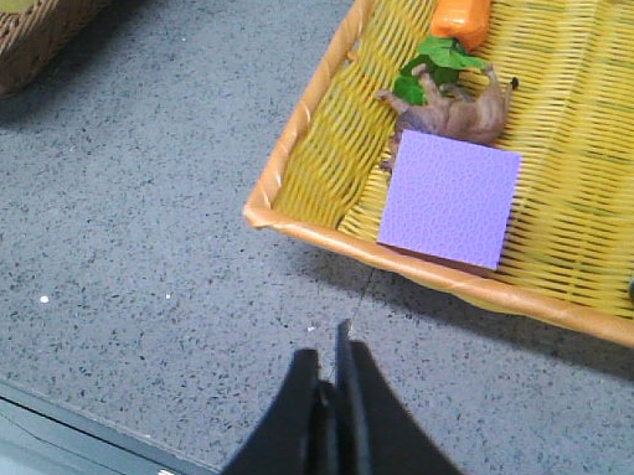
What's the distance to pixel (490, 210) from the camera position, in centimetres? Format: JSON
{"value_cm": 29.9}
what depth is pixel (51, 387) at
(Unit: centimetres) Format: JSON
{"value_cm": 33.5}
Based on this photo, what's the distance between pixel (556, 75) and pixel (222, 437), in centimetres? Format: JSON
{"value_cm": 33.3}
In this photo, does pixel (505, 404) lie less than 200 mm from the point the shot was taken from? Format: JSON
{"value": false}
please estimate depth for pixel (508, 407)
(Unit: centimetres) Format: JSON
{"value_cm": 31.6}
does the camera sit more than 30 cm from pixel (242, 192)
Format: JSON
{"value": true}
